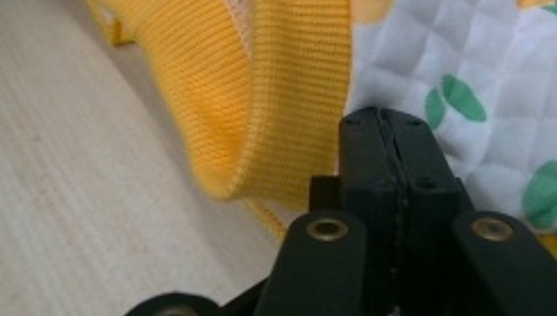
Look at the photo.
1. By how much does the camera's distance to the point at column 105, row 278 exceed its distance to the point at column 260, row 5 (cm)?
3.5
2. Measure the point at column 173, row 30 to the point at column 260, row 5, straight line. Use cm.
2.1
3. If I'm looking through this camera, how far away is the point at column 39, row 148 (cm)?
13.8
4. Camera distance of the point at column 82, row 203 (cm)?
13.0
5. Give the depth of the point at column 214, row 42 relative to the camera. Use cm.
9.7
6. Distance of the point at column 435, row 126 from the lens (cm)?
9.4
